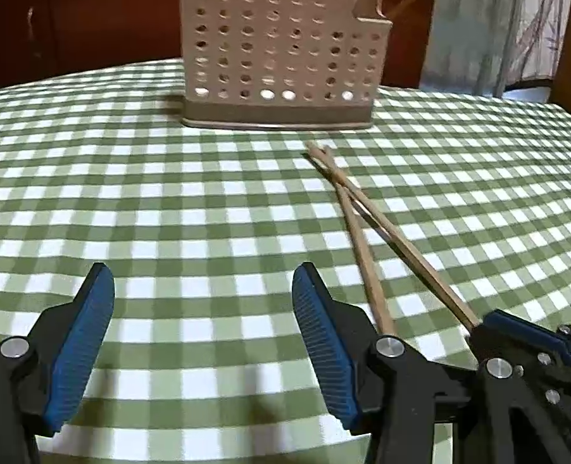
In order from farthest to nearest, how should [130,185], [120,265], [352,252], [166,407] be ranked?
1. [130,185]
2. [352,252]
3. [120,265]
4. [166,407]

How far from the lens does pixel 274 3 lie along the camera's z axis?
264 millimetres

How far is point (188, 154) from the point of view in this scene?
0.971 feet

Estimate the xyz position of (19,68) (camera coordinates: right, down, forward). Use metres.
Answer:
(-0.499, -0.306, 0.568)

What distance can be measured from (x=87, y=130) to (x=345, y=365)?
1.032ft

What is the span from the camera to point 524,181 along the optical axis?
32.7 centimetres

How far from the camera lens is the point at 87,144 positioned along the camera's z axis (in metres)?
0.29

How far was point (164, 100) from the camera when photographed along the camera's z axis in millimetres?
364

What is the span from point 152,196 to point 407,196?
186mm

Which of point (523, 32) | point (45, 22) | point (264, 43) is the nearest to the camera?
point (264, 43)

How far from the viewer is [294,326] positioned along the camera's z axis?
7.53 inches

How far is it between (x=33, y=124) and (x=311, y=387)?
0.34 meters

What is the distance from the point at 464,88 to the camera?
1.67 meters

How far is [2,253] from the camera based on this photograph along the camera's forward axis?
191 millimetres

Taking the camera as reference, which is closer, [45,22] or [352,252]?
[352,252]

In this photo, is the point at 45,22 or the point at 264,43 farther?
the point at 45,22

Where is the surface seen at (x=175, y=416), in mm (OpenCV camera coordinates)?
(-42, 80, 148)

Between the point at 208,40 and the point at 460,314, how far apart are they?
0.876 feet

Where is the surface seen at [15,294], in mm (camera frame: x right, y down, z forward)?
(-142, 39, 172)

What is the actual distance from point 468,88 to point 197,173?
180.3cm

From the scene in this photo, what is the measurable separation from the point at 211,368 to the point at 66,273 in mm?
98

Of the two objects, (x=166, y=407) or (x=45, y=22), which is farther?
(x=45, y=22)

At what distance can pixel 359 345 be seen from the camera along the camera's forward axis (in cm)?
9.1
